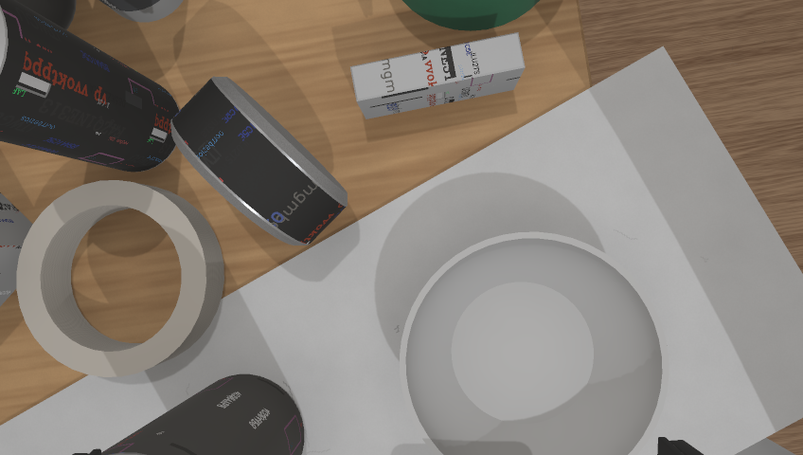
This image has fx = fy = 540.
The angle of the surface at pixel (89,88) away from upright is 0 degrees.
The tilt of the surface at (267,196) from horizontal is 33 degrees.
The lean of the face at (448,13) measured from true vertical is 0 degrees.
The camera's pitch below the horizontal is 86 degrees.
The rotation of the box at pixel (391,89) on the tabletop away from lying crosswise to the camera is 11 degrees.
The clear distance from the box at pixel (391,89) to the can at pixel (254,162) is 3.5 centimeters.
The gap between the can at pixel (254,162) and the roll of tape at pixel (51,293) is 3.2 centimeters.
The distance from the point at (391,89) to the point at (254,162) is 8.1 centimeters.
